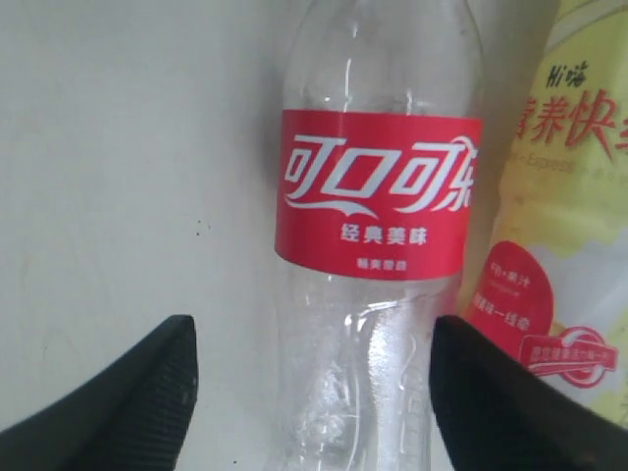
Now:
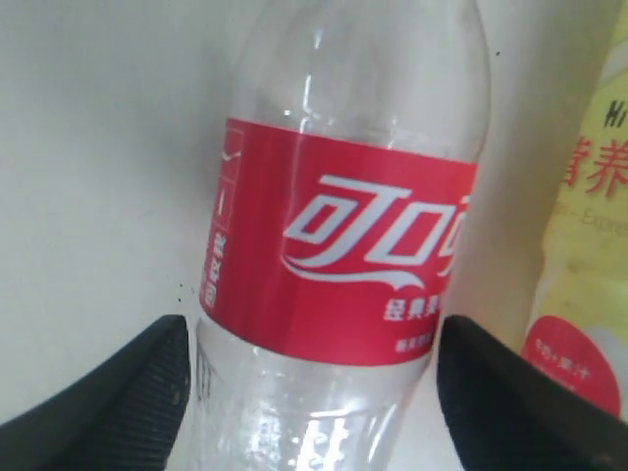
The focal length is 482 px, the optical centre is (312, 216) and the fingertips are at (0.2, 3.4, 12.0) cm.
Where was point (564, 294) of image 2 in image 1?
[513, 222]
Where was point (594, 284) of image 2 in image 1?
[535, 211]
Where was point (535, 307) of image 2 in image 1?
[492, 237]
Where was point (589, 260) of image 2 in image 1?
[531, 193]
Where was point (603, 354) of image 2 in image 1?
[542, 266]
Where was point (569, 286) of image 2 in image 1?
[517, 215]
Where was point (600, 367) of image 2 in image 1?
[538, 276]
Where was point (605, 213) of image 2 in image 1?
[544, 155]
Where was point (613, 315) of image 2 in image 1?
[549, 234]
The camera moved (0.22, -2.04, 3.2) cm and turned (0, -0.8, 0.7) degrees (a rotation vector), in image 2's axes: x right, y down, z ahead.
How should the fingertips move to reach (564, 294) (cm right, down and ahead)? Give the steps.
In image 1: (513, 222)
Lens distortion: small
Corrected for the turn = (513, 222) rotated by (0, 0.8, -0.7) degrees = (521, 220)
Disparity in y = 220 - 294 = -74 px
Pixels from centre = 220 - 216 = 4 px
Depth = (focal length × move down - pixels from centre × move ahead) / disparity = (482 × (-2.04) - 4 × 3.2) / (-74) = (-983.28 - 12.8) / (-74) = -996.08 / (-74) = 13.5 cm
Right of the camera = (x - centre x) × depth / focal length = (564 - 312) × 13.5 / 482 = 7.1 cm
Down from the camera = (y - centre y) × depth / focal length = (294 - 216) × 13.5 / 482 = 2.2 cm
From the fingertips = (right, down, depth) - fingertips = (7.1, 2.2, 13.5) - (0.2, 3.4, 12.0) = (6.9, -1.2, 1.5) cm
Between the fingers? no
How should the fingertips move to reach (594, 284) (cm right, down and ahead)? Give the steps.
In image 1: (535, 211)
Lens distortion: small
Corrected for the turn = (535, 211) rotated by (0, 0.8, -0.7) degrees = (543, 208)
Disparity in y = 208 - 284 = -76 px
Pixels from centre = 208 - 216 = -8 px
Depth = (focal length × move down - pixels from centre × move ahead) / disparity = (482 × (-2.04) - (-8) × 3.2) / (-76) = (-983.28 - (-25.6)) / (-76) = -957.68 / (-76) = 12.6 cm
Right of the camera = (x - centre x) × depth / focal length = (594 - 312) × 12.6 / 482 = 7.4 cm
Down from the camera = (y - centre y) × depth / focal length = (284 - 216) × 12.6 / 482 = 1.8 cm
From the fingertips = (right, down, depth) - fingertips = (7.4, 1.8, 12.6) - (0.2, 3.4, 12.0) = (7.2, -1.6, 0.6) cm
Between the fingers? no
